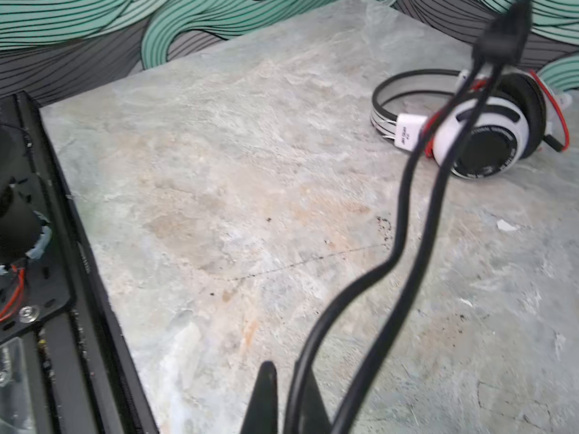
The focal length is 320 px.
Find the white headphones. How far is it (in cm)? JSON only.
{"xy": [512, 128], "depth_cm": 34.9}
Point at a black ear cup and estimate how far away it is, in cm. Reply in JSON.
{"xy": [518, 89], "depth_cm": 37.9}
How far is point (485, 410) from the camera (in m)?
0.27
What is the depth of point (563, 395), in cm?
27.2
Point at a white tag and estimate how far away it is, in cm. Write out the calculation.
Position in the image: (410, 123)
Opposite edges: (408, 150), (412, 114)
Apparent size = √((412 - 408)² + (150 - 114)²) = 36 px
True size ≈ 4.4 cm
Distance from the camera = focal length · true size / apparent size = 320 · 4.4 / 36 = 39.1 cm
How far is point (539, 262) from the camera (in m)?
0.35
